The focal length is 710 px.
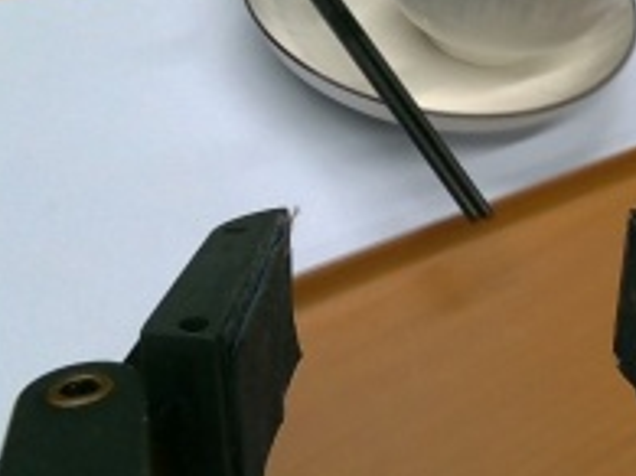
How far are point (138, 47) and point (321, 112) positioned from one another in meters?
0.09

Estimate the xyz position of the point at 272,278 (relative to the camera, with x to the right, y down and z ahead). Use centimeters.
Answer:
(-0.6, 0.5, 9.3)

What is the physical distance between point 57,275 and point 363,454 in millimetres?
121

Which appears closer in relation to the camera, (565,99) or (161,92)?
(565,99)

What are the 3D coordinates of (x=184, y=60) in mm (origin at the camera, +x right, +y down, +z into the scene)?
(-57, -77, 322)

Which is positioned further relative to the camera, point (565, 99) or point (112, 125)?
point (112, 125)

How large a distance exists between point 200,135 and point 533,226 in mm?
137

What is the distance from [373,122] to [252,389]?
0.23m

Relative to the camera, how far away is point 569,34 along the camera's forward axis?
27.9 centimetres

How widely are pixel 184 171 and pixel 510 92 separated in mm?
144

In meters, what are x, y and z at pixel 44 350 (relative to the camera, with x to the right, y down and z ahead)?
(-0.085, 0.036, 0.235)

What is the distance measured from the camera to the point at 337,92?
0.28 m

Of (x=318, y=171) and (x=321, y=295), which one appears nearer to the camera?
(x=321, y=295)

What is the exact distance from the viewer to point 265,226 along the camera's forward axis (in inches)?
4.05

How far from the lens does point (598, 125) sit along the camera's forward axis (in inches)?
12.11

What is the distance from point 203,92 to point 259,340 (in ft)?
0.79

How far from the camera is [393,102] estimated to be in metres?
0.26

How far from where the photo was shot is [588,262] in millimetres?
256

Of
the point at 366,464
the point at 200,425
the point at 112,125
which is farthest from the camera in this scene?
the point at 112,125

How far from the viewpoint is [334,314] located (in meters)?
0.24

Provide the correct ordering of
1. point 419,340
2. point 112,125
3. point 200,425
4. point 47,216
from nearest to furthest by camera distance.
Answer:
point 200,425
point 419,340
point 47,216
point 112,125

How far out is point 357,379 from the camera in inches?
8.89

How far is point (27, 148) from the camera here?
11.32 inches
